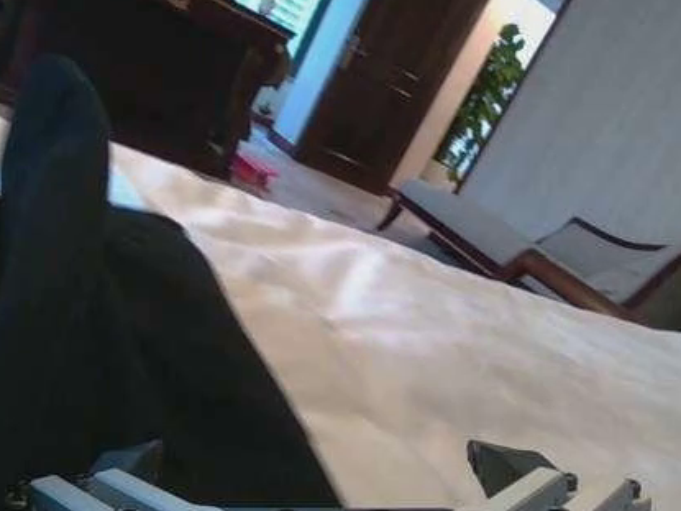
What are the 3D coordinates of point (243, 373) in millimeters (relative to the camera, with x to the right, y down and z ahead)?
(-41, 50, 265)

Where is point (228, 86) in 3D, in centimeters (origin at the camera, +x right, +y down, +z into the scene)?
(-58.2, -87.1, 336.4)

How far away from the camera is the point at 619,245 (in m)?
3.532

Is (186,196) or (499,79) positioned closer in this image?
(186,196)

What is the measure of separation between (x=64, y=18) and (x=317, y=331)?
285.1 centimetres

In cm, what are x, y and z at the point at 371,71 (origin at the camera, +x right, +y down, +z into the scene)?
(22.0, -134.6, 488.5)

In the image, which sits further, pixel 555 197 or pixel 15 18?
pixel 555 197

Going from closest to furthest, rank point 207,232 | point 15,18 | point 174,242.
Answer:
point 174,242
point 207,232
point 15,18

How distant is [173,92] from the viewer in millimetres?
3232

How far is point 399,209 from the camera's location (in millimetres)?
4085

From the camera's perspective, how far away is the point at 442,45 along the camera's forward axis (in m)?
5.028

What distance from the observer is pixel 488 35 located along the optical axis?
16.927 ft

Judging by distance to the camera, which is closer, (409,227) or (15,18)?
(15,18)

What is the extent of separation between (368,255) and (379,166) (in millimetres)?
4660

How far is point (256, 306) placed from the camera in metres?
0.387

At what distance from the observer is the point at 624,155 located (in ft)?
12.439

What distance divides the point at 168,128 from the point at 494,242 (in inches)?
70.02

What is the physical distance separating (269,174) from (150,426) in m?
3.554

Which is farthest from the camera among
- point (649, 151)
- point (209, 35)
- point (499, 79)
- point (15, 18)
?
point (499, 79)

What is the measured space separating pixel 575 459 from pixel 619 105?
389.1 cm

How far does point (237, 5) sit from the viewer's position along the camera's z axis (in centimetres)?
297.4

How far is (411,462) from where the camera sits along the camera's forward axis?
32.2cm

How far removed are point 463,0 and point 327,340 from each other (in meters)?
5.020
